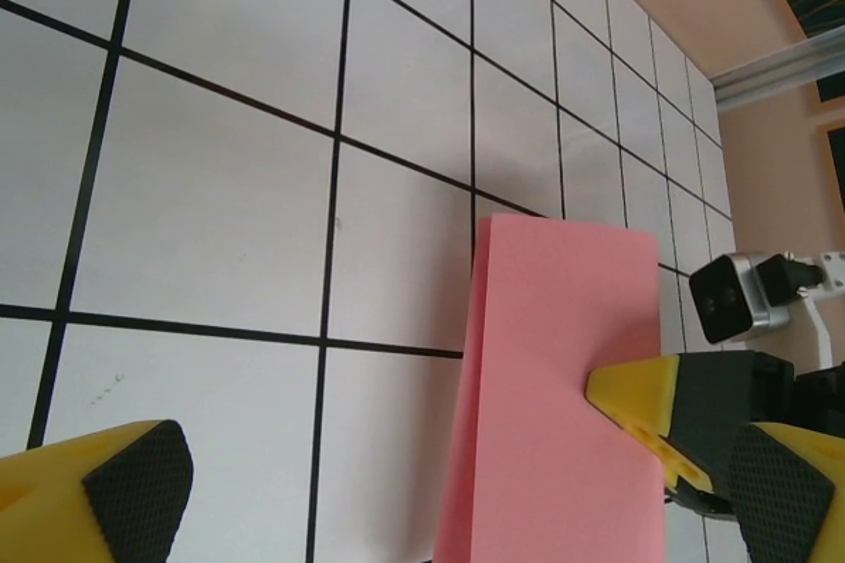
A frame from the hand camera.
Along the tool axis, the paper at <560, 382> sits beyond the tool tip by 12.8 cm.
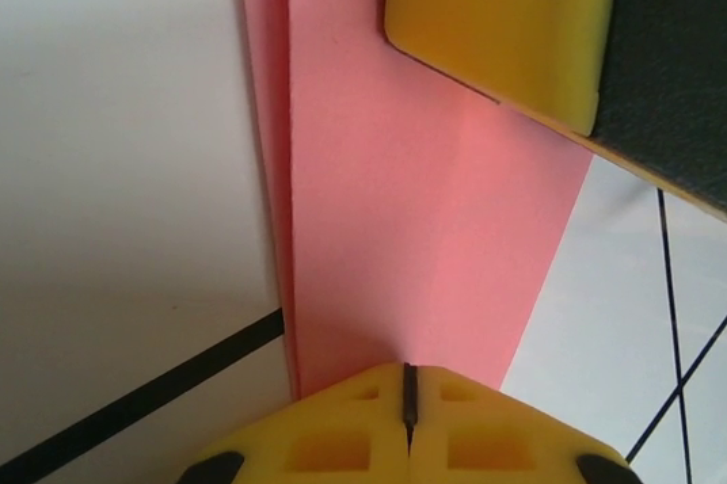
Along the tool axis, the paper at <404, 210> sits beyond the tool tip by 1.5 cm.
